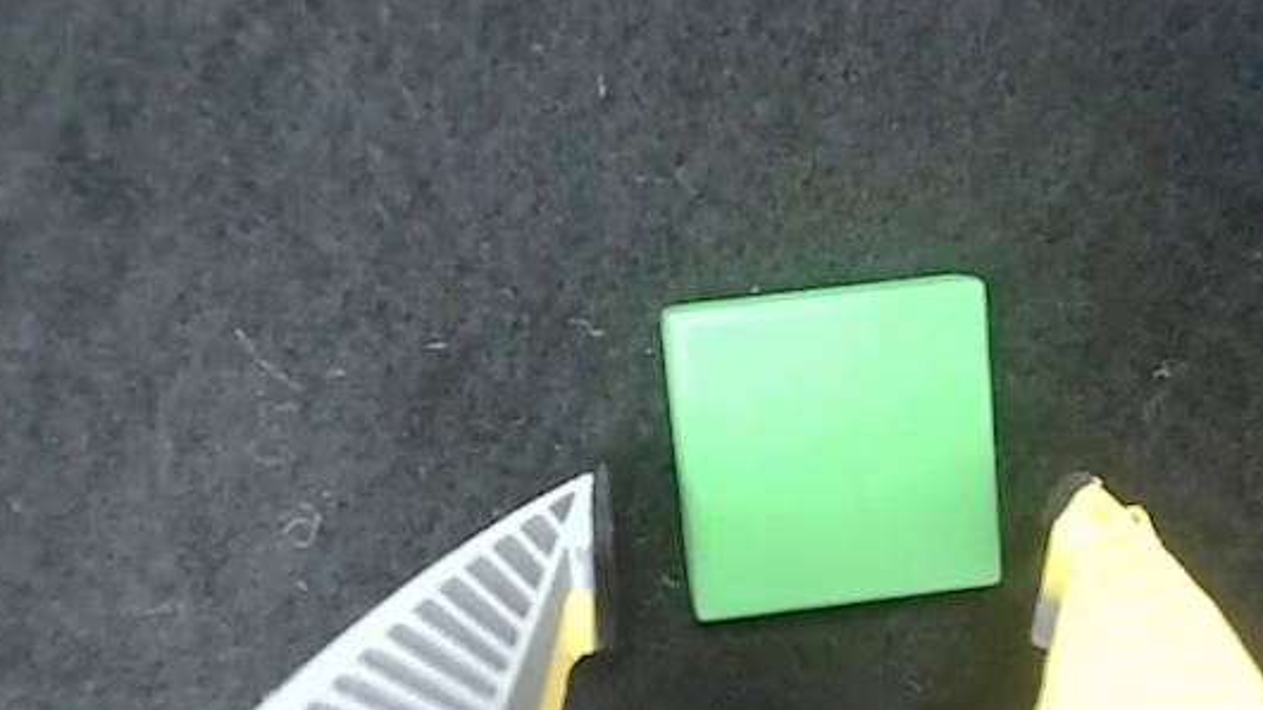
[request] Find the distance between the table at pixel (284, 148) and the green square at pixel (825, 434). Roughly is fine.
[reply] approximately 0.07 meters
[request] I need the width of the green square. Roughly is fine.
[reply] approximately 0.04 meters
